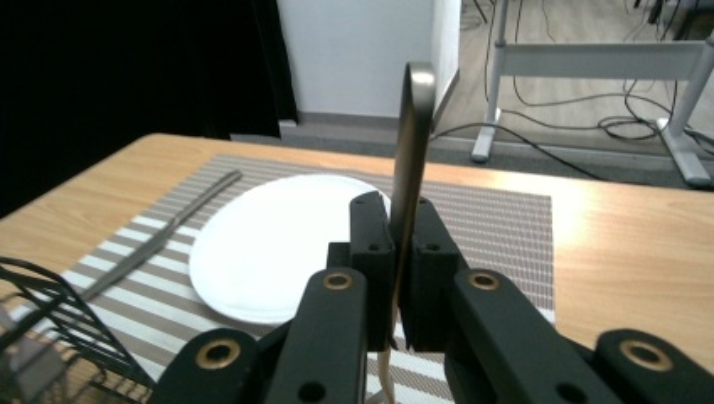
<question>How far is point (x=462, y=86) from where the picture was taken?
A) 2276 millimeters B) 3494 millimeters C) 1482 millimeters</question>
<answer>A)</answer>
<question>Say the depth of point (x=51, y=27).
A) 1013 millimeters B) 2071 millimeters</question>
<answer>A)</answer>
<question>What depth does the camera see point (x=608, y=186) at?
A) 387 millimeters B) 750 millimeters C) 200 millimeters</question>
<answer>A)</answer>
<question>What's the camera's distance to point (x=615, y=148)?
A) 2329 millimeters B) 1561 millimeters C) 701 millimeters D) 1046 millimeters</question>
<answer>B)</answer>
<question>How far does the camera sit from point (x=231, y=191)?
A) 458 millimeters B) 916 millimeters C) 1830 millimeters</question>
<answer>A)</answer>
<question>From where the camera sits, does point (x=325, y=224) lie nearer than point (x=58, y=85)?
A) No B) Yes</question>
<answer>B)</answer>
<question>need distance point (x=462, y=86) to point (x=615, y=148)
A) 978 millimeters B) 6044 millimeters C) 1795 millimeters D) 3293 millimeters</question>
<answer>A)</answer>
